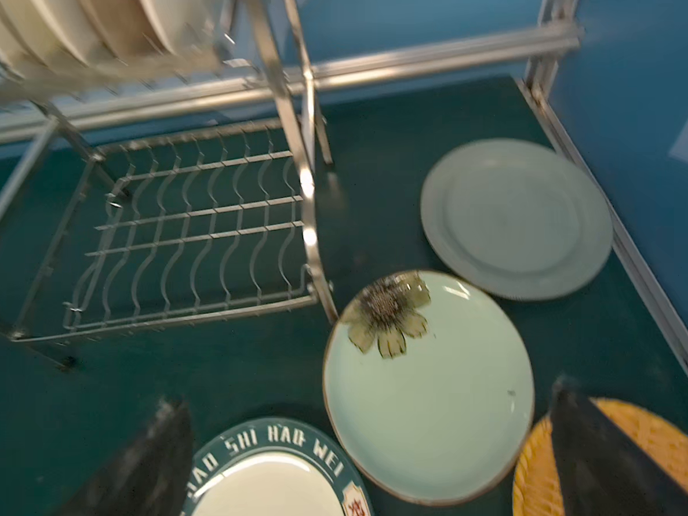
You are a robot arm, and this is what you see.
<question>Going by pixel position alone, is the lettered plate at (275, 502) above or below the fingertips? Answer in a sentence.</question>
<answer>In the picture, the lettered plate at (275, 502) is below the fingertips.</answer>
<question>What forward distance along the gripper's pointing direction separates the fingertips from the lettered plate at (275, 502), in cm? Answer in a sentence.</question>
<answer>Moving straight along its axis, the tool tip reaches the level of the lettered plate at (275, 502) after 13.5 cm.</answer>
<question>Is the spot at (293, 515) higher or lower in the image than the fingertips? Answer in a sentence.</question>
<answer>The spot at (293, 515) is lower in the image.</answer>
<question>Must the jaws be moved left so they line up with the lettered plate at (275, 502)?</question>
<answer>yep</answer>
